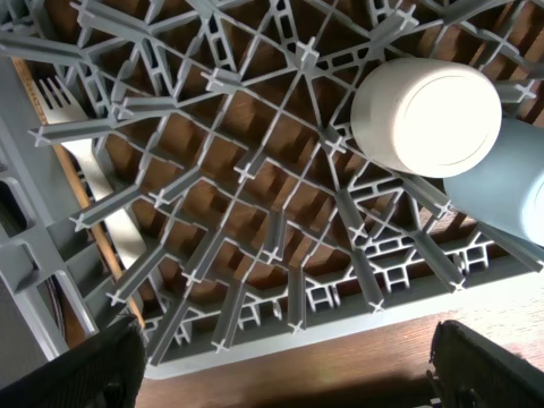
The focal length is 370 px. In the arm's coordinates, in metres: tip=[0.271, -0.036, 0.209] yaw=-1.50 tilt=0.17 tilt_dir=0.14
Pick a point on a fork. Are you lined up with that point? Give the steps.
Fork: at (61, 108)
Spot straight below the gripper: (293, 183)
Gap right in the image ≈ -0.176 m
Gap up in the image ≈ 0.055 m
Image right, in the arm's axes = (cos(yaw), sin(yaw)) = (cos(-1.50), sin(-1.50)) = (0.071, -0.997)
Image up, in the arm's axes = (-sin(yaw), cos(yaw)) = (0.997, 0.071)
Move = gap right * image right + gap up * image up = -0.176 * (0.071, -0.997) + 0.055 * (0.997, 0.071) = (0.042, 0.179) m
Goal = tip + move = (0.271, -0.036) + (0.042, 0.179) = (0.313, 0.143) m
Length of the move = sqrt(0.042^2 + 0.179^2) = 0.184 m
Lined up (within 0.02 m)? 0.184 >= 0.02, so no
